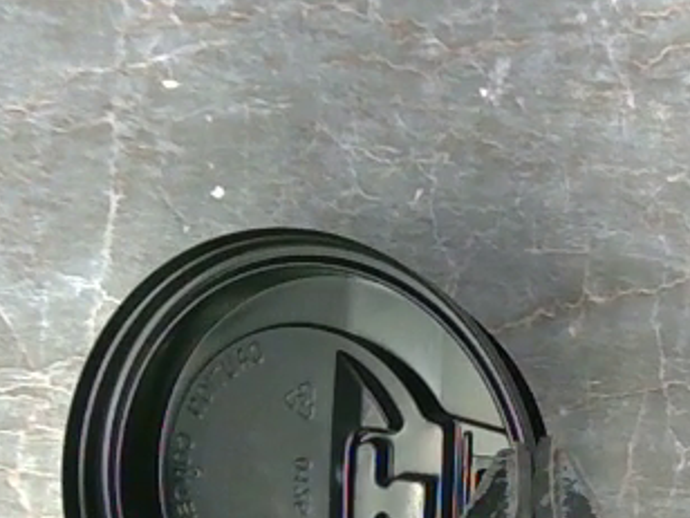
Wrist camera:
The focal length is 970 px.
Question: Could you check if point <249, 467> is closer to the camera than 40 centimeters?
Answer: Yep.

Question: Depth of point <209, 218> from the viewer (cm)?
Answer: 23.0 centimeters, roughly.

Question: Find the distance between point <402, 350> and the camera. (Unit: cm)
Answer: Roughly 17.4 centimeters from the viewpoint.

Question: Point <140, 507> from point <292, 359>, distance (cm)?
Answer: About 4.4 centimeters apart.

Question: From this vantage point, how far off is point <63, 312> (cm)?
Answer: The camera is 23.3 centimeters from point <63, 312>.

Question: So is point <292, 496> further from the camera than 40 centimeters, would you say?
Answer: Nope.

